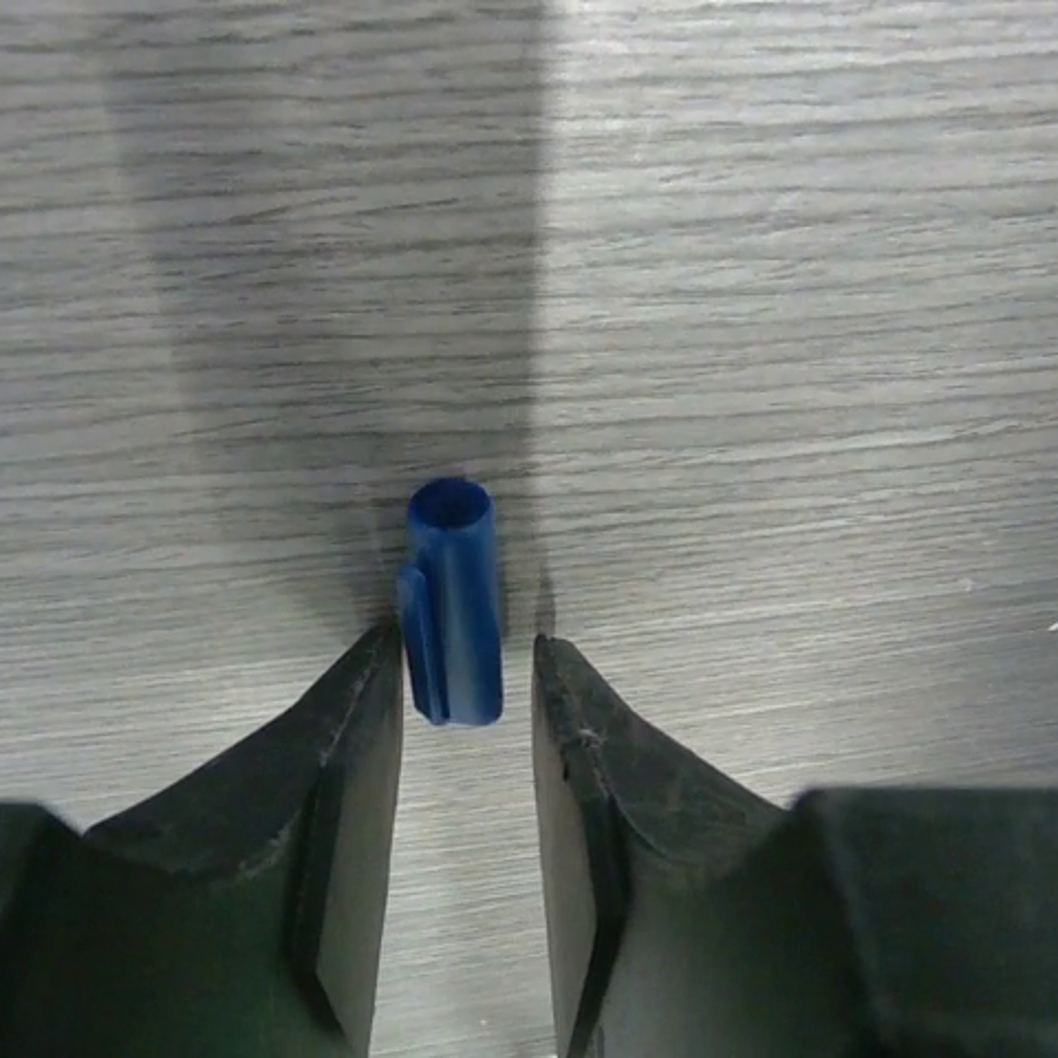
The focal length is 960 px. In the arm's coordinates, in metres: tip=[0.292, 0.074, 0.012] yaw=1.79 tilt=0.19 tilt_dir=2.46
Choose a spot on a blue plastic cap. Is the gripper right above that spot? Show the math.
Blue plastic cap: pixel (448, 574)
Where the gripper would land: (461, 649)
Offset right in the picture ≈ -0.003 m
Offset up in the picture ≈ 0.024 m
Picture right, in the arm's axes = (cos(yaw), sin(yaw)) = (cos(1.79), sin(1.79)) = (-0.217, 0.976)
Picture up, in the arm's axes = (-sin(yaw), cos(yaw)) = (-0.976, -0.217)
Move = offset right × picture right + offset up × picture up = -0.003 × (-0.217, 0.976) + 0.024 × (-0.976, -0.217) = (-0.023, -0.008) m
Goal = tip + move = (0.292, 0.074) + (-0.023, -0.008) = (0.269, 0.066) m
Length of the move = √((-0.023)² + (-0.008)²) = 0.024 m
Lined up (within 0.02 m)? 0.024 ≥ 0.02, so no
